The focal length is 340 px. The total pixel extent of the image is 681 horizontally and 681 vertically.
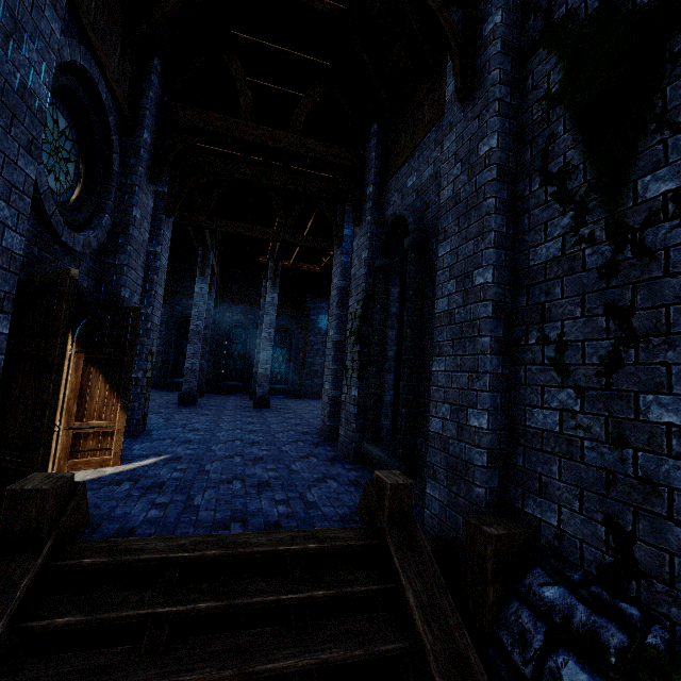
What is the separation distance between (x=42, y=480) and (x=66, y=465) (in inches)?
125

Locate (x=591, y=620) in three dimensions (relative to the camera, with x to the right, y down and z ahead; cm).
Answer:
(167, 187, 227)

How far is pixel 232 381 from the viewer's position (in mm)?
22516

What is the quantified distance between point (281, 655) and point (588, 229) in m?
3.95

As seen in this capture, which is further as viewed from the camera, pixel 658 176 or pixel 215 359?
pixel 215 359

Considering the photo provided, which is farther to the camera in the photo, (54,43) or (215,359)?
(215,359)

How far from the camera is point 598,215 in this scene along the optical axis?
2.75 meters

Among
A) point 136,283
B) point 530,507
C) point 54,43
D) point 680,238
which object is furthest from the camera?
point 136,283

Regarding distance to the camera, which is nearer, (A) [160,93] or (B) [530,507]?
(B) [530,507]

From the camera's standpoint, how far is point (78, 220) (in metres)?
4.96

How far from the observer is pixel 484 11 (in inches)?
159

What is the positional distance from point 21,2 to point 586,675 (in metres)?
6.50

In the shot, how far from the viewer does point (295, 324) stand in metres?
23.6

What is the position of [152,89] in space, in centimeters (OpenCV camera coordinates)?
(-353, -471, 640)

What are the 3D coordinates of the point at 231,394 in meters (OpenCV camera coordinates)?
(-6.80, 3.35, 21.22)

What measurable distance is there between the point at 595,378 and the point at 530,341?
71 cm

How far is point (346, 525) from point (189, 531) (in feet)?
5.70

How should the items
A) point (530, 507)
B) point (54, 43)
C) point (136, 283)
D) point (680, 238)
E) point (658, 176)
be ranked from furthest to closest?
point (136, 283)
point (54, 43)
point (530, 507)
point (658, 176)
point (680, 238)

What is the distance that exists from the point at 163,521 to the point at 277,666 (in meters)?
2.21

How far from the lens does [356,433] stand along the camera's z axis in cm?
700

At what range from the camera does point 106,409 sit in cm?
551

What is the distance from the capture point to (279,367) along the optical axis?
23438 millimetres

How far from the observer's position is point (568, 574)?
2619mm
